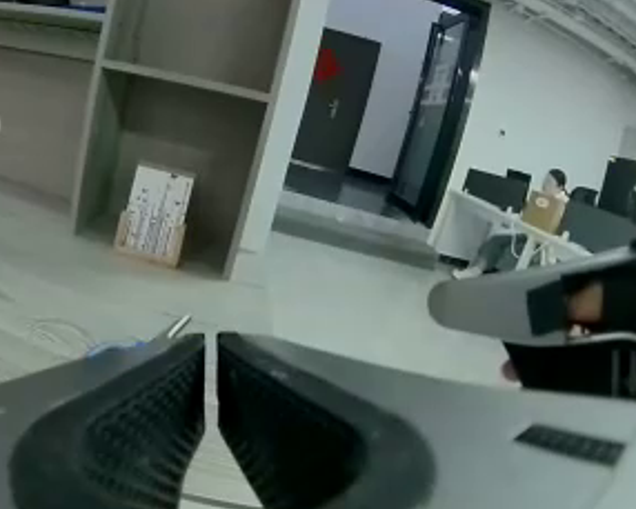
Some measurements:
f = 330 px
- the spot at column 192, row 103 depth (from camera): 50.1cm
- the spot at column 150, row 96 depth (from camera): 47.9cm
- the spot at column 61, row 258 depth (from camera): 36.4cm
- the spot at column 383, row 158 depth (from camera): 413.8cm
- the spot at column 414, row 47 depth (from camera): 361.9cm
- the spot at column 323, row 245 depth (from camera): 308.7cm
